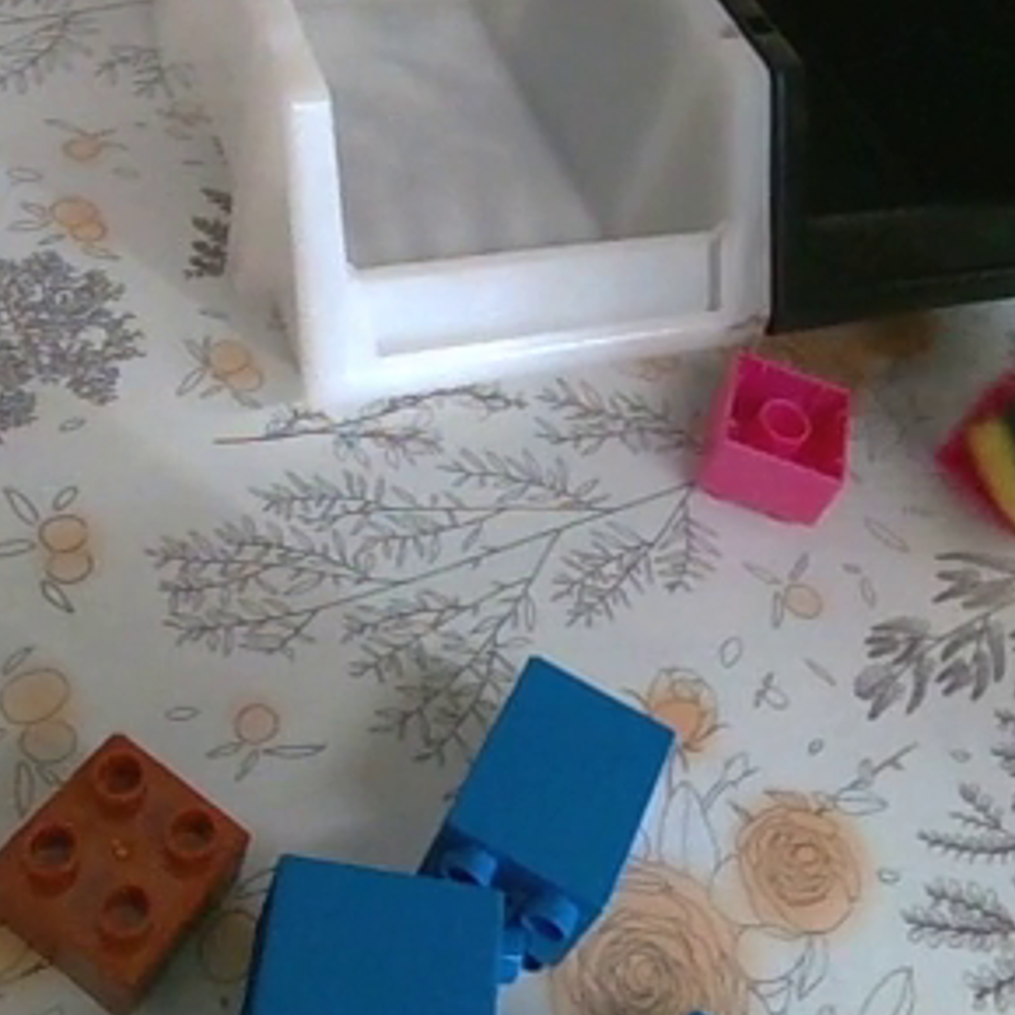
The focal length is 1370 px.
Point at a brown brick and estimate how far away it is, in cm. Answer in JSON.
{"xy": [113, 866], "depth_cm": 22.8}
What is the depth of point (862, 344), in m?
0.395
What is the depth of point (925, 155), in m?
0.441
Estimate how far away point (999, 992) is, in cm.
27.3
